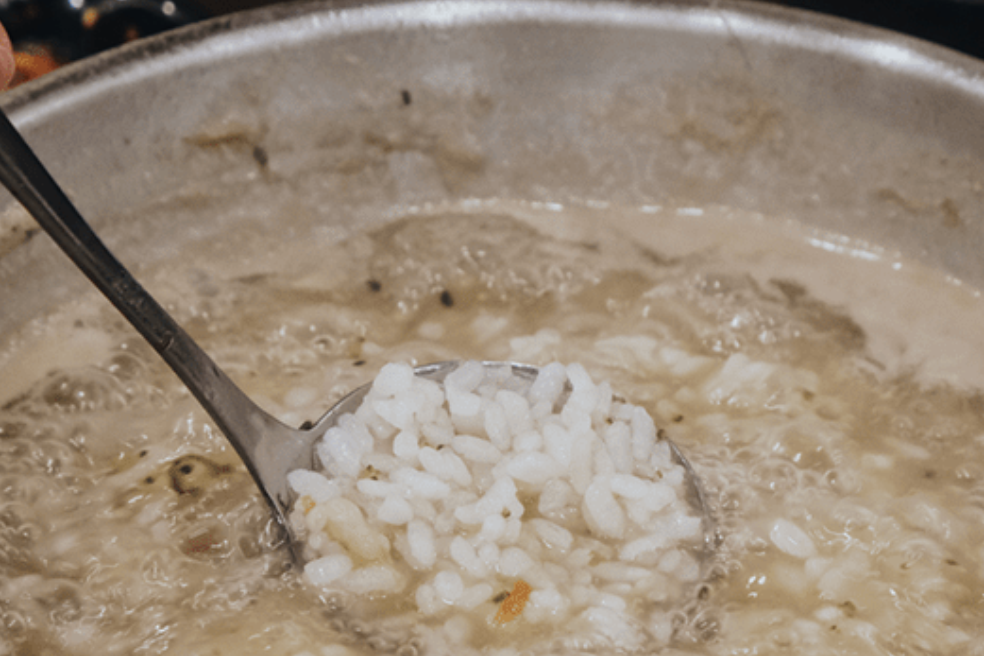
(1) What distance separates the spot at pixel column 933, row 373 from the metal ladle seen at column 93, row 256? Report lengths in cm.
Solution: I'd say 18.2 cm.
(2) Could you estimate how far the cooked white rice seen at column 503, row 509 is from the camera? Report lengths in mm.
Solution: It's 369 mm away.
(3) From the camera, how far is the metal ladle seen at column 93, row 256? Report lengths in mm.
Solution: Approximately 353 mm.
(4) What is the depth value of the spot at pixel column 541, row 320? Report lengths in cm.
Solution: Its depth is about 45.4 cm.
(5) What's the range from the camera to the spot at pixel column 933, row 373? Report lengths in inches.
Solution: Roughly 17.1 in from the viewpoint.
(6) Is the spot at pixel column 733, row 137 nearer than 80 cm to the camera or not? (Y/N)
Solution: Y
